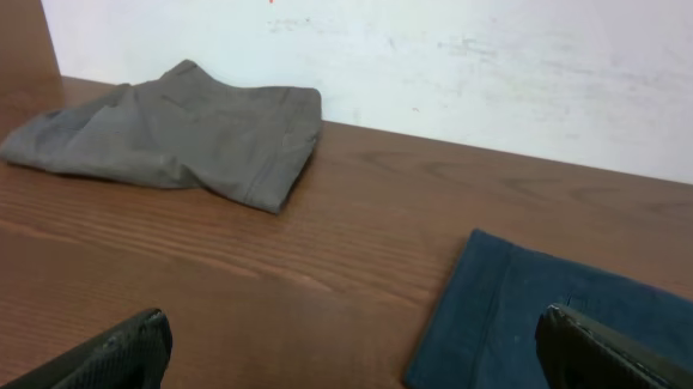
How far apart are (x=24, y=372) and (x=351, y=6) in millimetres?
507

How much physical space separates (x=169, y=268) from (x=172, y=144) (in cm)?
17.9

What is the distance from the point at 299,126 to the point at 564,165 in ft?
1.340

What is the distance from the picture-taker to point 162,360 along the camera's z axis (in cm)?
9.5

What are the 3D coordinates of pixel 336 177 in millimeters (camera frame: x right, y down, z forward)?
(-12, -21, 480)

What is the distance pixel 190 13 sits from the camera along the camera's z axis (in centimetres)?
55.9

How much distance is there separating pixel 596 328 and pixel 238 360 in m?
0.237

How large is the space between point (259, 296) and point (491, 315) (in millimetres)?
185

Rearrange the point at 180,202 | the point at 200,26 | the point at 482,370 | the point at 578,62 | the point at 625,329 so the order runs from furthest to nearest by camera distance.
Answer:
the point at 200,26 > the point at 578,62 > the point at 180,202 > the point at 625,329 > the point at 482,370

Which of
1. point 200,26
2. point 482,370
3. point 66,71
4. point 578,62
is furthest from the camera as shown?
point 66,71

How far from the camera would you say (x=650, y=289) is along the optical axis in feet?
1.129

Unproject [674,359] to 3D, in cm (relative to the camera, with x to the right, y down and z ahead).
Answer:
(25.0, 12.6, 28.9)

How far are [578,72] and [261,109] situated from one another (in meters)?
0.440

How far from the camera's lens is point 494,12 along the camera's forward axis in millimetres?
504

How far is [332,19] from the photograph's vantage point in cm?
53.8

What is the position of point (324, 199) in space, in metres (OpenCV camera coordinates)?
(-0.024, 0.005, 0.436)

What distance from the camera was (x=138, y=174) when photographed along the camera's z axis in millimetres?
404

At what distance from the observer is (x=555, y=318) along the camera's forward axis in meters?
0.085

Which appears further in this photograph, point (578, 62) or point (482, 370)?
point (578, 62)

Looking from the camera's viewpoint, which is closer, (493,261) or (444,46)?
(493,261)

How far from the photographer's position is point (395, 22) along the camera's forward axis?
1.733 ft

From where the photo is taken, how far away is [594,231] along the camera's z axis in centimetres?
44.9
